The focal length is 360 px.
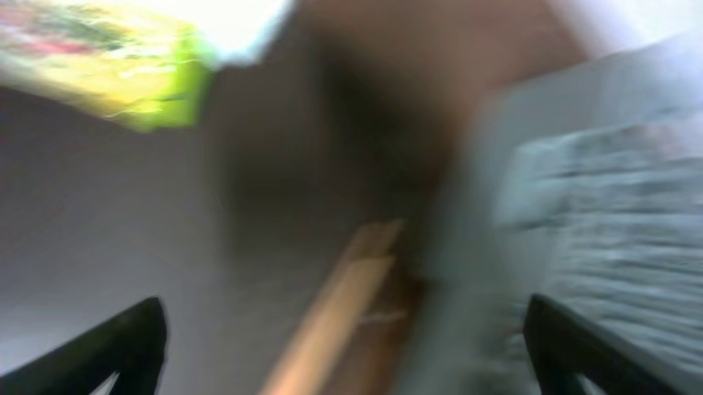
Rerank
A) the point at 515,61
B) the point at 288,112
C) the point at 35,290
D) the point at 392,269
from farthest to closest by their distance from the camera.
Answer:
the point at 515,61
the point at 392,269
the point at 288,112
the point at 35,290

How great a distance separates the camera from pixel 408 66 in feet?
0.793

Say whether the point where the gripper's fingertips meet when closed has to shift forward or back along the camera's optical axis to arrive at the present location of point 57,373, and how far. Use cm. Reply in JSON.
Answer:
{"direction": "back", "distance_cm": 3.4}

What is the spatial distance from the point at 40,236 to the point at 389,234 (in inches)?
7.05

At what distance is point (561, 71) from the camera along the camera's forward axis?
30.6 cm

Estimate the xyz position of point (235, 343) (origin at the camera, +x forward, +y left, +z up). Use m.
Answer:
(0.190, 0.060, -0.079)

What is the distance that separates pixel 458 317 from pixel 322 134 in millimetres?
134

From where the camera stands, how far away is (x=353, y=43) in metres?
0.224

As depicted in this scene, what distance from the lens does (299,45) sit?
20.8cm

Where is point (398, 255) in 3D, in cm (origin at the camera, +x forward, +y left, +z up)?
(23.1, -3.2, -3.9)

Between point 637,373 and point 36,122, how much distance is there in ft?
0.728

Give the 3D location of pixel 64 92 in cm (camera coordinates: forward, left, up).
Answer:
(16.2, 13.1, 4.7)

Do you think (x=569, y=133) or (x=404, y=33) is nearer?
(x=569, y=133)

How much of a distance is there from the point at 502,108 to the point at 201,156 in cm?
22.2

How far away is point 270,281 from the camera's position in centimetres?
19.8

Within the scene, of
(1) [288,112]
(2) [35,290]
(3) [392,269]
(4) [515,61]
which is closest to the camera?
(2) [35,290]

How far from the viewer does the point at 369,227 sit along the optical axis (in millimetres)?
224

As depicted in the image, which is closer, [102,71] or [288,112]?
[102,71]

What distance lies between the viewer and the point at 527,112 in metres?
0.251

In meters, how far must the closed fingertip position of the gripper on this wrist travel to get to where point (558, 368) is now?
0.052

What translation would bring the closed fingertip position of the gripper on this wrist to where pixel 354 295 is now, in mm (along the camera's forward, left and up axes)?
(123, -4, -26)

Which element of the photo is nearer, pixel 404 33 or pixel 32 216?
pixel 32 216

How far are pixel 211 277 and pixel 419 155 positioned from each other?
0.487ft

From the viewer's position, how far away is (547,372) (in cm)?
8.6

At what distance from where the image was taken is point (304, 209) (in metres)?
0.207

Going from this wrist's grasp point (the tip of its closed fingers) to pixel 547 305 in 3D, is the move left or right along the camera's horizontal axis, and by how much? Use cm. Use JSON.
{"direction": "right", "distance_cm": 4.9}

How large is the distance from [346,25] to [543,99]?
14.4cm
